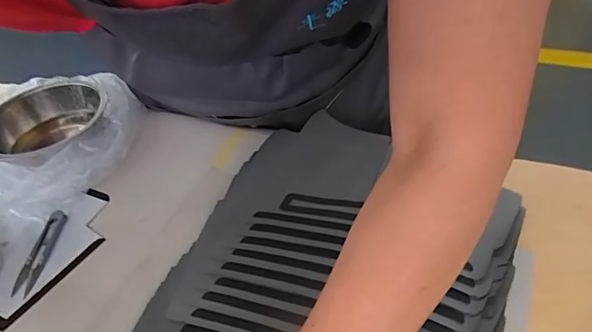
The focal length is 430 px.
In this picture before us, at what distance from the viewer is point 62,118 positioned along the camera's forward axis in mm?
576

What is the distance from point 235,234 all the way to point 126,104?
0.229 meters

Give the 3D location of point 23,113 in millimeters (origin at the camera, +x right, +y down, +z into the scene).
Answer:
(-341, -66, 550)

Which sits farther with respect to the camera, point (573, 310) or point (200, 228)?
point (200, 228)

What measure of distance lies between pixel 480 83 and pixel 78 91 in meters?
0.530

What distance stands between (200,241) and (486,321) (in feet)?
0.934

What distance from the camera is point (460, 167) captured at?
0.236 metres

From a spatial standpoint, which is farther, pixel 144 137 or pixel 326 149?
pixel 144 137

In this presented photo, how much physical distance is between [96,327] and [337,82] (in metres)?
0.368

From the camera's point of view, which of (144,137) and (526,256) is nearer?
(526,256)

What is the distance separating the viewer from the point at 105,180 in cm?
53.1

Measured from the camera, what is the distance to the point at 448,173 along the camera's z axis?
237 millimetres

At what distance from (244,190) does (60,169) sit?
0.202 m

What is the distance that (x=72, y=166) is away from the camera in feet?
1.606

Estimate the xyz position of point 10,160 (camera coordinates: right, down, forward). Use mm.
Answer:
(-319, -6, 489)

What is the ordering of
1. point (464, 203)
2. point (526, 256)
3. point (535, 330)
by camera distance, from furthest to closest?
1. point (526, 256)
2. point (535, 330)
3. point (464, 203)

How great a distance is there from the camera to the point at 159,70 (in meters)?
0.440

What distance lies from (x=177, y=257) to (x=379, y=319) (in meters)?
0.260

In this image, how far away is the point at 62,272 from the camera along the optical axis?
1.496 ft

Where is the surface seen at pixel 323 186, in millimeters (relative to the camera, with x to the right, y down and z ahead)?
(32, 24, 495)

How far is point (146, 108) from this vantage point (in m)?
0.601

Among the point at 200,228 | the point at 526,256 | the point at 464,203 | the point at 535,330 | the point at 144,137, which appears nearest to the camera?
the point at 464,203

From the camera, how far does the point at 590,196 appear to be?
42.8 centimetres
